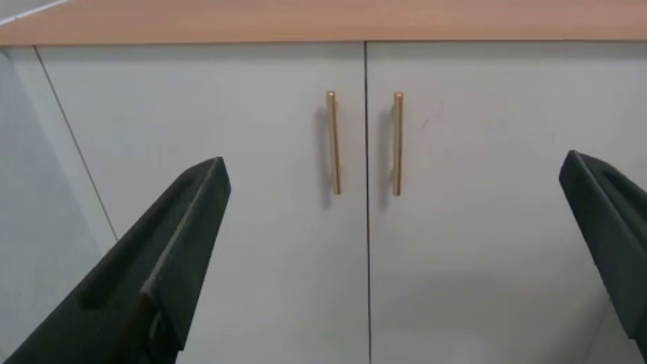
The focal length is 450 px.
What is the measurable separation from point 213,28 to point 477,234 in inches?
17.28

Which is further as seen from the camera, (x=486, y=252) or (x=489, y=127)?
(x=486, y=252)

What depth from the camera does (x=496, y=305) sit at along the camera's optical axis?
0.714 meters

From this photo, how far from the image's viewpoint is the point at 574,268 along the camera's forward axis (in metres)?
0.652

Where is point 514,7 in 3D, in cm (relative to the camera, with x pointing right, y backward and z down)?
(23.0, -52.5, -21.1)

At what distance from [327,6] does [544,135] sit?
0.315 metres

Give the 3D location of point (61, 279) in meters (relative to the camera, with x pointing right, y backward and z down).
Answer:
(-0.365, -0.657, 0.137)

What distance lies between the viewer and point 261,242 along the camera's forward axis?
2.244 ft

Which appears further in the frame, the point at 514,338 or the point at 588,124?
the point at 514,338

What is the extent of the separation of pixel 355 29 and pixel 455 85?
13.2 centimetres

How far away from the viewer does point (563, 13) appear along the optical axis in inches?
19.55

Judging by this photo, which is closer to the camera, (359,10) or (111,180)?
(359,10)

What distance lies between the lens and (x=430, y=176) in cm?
58.6

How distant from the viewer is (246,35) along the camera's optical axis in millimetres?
502

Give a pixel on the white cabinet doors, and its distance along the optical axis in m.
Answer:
(359, 198), 0.620 m

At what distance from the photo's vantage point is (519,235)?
0.627 m

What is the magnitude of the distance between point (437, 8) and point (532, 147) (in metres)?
0.208

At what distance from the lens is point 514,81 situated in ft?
1.640
